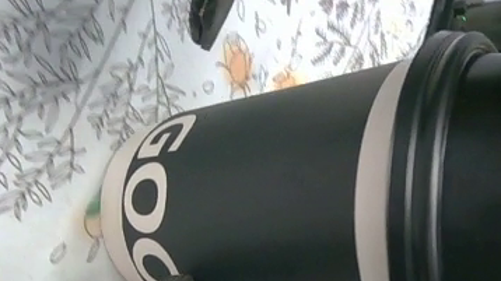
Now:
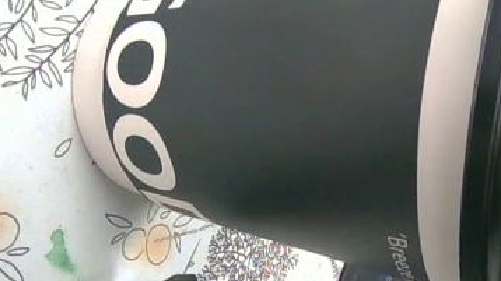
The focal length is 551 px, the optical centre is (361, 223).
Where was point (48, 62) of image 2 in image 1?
[35, 183]
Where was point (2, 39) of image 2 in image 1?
out of view
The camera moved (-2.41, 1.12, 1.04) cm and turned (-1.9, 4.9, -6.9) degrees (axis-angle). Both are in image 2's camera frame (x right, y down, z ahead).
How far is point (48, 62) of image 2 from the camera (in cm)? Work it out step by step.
Same point in image 1: (35, 183)
Lens distortion: small
Without the rotation = (35, 183) rotated by (1.9, -4.9, 6.9) degrees = (-25, 118)
Shift in x = -25 - 48 = -73 px
Pixels from centre = -25 - 361 = -386 px
Depth = (focal length · move right - pixels from centre · move ahead) / shift = (551 · (-2.41) - (-386) · 1.04) / (-73) = (-1327.91 - (-401.44)) / (-73) = -926.47 / (-73) = 12.7 cm
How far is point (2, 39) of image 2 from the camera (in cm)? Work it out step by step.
Same point in image 1: out of view, so can't triangulate
Depth ≈ 11.6 cm
